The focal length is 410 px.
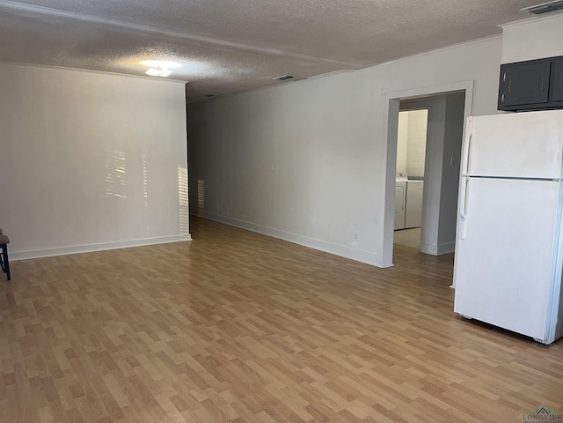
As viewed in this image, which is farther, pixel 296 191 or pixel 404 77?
pixel 296 191

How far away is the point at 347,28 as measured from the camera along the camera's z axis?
11.7 ft

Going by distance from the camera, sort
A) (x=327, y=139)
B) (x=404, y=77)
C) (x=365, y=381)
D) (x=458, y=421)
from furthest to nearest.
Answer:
(x=327, y=139) > (x=404, y=77) > (x=365, y=381) > (x=458, y=421)

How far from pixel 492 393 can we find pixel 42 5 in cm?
403

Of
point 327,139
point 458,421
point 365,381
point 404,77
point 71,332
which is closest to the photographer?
point 458,421

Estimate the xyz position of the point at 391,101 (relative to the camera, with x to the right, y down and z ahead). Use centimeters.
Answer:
(131, -131, 489)

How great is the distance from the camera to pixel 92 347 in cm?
294

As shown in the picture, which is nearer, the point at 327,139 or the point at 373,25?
the point at 373,25

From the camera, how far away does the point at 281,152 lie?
6.76m

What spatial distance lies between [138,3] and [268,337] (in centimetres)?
266

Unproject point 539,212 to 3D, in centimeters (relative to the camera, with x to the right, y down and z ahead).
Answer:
(186, 1, 296)

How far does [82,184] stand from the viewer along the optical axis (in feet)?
18.6

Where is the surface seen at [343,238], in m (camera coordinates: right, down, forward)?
(0.85, 0.37, 5.66)

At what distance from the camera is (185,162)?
6535 millimetres

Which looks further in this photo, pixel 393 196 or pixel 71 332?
pixel 393 196

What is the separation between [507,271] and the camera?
124 inches

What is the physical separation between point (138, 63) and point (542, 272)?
4780mm

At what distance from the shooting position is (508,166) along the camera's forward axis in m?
3.09

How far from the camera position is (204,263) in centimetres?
530

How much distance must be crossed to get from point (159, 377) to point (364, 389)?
4.13ft

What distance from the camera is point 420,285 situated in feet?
14.8

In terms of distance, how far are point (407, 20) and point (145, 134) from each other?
4.12m

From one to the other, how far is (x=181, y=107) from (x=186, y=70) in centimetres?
103
